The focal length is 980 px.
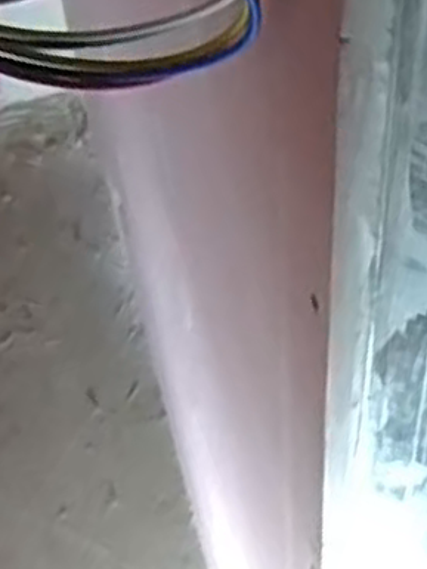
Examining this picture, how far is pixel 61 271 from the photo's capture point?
1996 mm

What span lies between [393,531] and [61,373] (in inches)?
26.78

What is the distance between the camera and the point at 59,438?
1.75 metres

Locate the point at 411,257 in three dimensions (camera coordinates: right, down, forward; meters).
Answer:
(0.062, -0.008, 0.308)

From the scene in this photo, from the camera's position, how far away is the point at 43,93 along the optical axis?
7.986 ft

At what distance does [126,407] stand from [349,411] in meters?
1.44

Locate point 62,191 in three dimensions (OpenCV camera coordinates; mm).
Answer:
(-326, -202, 2106)

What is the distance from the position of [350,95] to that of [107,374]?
63.12 inches

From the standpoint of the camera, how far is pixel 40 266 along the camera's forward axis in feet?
6.58

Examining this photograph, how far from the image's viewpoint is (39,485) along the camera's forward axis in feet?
5.56

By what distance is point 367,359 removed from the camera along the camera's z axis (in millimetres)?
343

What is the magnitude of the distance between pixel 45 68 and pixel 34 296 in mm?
1655

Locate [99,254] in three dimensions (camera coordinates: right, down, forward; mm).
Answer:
(-233, -61, 1998)

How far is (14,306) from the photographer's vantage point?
6.420 ft

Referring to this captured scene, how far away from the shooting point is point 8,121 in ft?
7.72

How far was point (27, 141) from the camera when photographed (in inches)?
89.43
